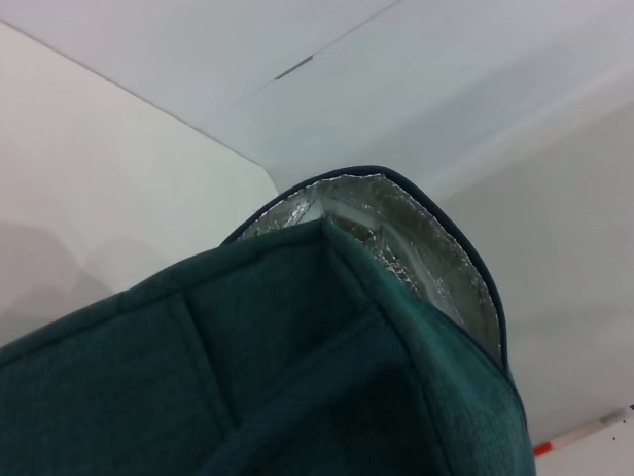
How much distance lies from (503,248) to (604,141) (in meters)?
0.32

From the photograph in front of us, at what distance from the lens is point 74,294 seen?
1.126 ft

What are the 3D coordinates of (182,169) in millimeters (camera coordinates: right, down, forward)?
(-123, -63, 575)

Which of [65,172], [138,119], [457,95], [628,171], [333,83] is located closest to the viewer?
[65,172]

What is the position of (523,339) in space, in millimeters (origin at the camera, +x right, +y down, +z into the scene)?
(466, 230, 1428)

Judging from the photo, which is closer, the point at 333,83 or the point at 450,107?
the point at 333,83

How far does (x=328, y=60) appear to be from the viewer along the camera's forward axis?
2.058ft

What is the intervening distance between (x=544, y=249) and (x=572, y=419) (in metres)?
0.38

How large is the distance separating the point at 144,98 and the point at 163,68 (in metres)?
0.04

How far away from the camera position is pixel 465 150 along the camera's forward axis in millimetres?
1161

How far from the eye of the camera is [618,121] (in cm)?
139.0

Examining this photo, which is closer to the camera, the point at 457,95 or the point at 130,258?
the point at 130,258

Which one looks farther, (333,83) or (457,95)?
(457,95)

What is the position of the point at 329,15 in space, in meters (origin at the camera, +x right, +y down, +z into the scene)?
(0.011, -0.194, 0.552)

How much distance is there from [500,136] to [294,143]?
1.729 feet

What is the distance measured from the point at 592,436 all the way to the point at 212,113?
1.17 meters

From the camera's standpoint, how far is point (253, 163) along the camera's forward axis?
80.3 cm

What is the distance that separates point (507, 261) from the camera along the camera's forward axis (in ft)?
4.70

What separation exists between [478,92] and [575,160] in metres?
0.62

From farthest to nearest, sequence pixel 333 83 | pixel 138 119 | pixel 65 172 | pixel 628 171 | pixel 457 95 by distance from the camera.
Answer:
pixel 628 171, pixel 457 95, pixel 333 83, pixel 138 119, pixel 65 172

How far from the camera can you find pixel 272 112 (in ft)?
2.25

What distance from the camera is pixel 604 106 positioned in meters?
1.30

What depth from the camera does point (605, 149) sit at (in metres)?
1.40
